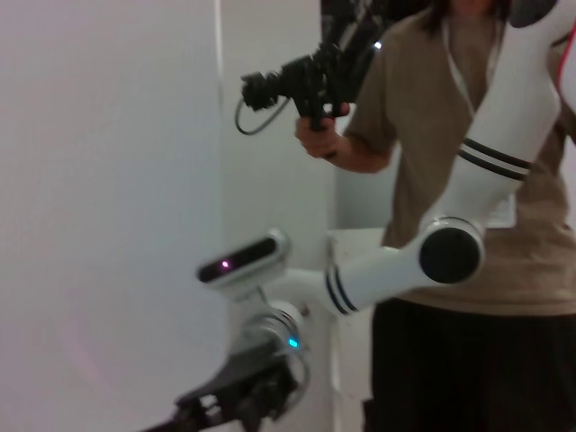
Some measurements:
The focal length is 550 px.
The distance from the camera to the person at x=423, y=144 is 40.9 inches.
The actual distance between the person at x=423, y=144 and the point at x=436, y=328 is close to 14.5 inches.
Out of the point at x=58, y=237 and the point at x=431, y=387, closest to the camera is the point at x=58, y=237.
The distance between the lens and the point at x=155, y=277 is 30.5 inches.
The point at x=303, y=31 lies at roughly 78.3 inches from the camera.
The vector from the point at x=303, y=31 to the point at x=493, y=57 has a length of 44.9 inches.
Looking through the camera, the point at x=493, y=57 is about 37.8 inches away.
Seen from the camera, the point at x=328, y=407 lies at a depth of 74.9 inches.
